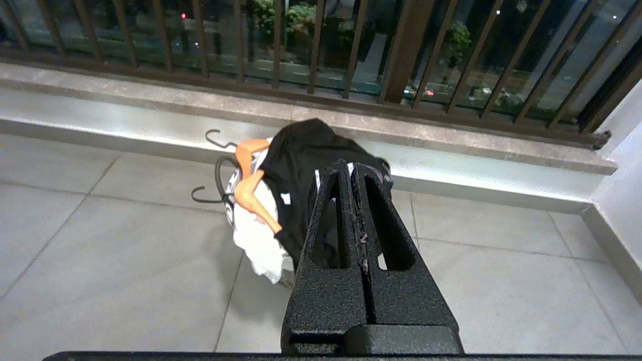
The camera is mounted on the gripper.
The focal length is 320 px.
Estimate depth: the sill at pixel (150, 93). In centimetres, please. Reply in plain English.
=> Measured from the camera, the sill at pixel (150, 93) is 116.0 centimetres away.
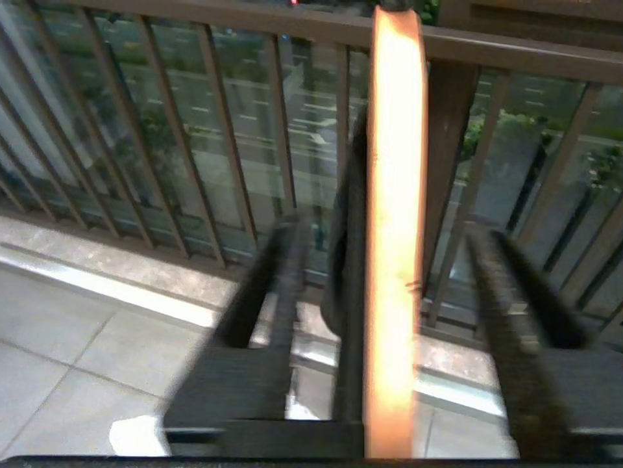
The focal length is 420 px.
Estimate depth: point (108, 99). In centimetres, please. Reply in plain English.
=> Measured from the camera, point (108, 99) is 99.4 centimetres away.
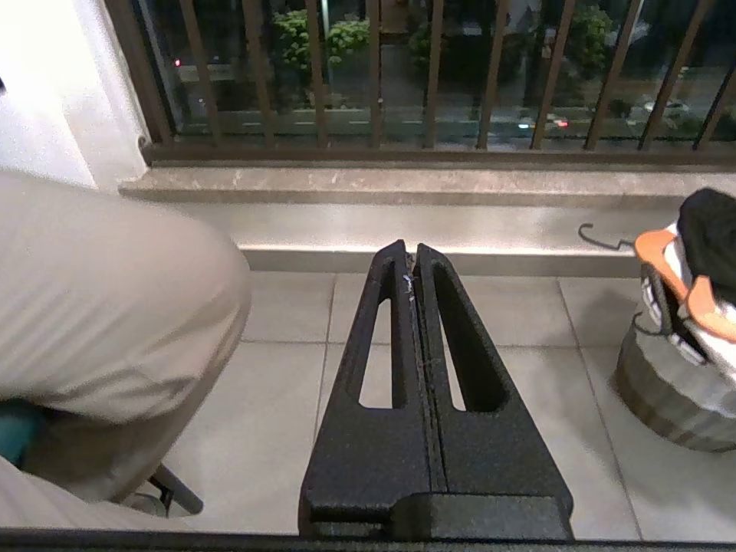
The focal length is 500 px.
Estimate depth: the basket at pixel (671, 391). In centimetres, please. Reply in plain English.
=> Measured from the camera, the basket at pixel (671, 391) is 86.7 centimetres away.
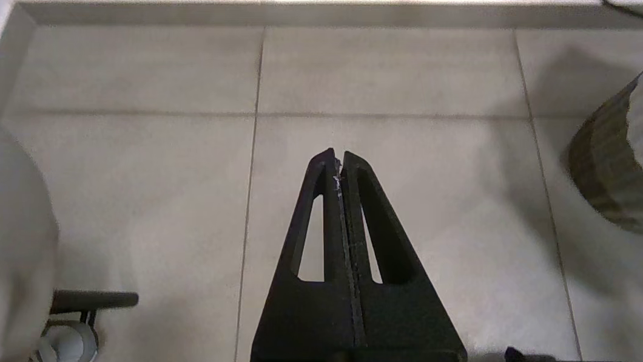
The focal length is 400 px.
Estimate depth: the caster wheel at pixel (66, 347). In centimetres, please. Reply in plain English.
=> Measured from the camera, the caster wheel at pixel (66, 347) is 54.1 centimetres away.
